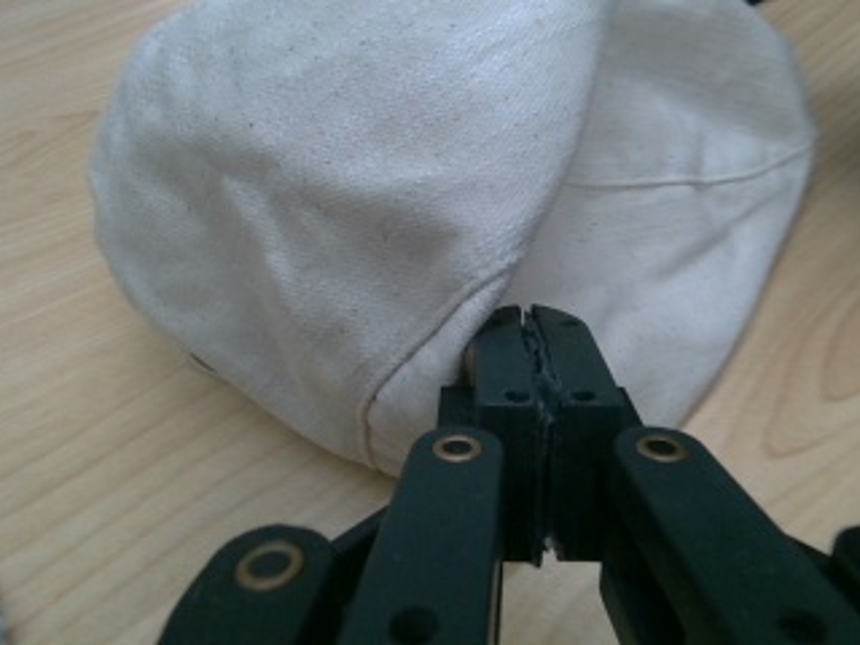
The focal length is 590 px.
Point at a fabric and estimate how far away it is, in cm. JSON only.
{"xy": [382, 167], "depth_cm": 9.2}
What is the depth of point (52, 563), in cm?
14.4
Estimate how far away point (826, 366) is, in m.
0.174
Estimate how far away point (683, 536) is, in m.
0.056
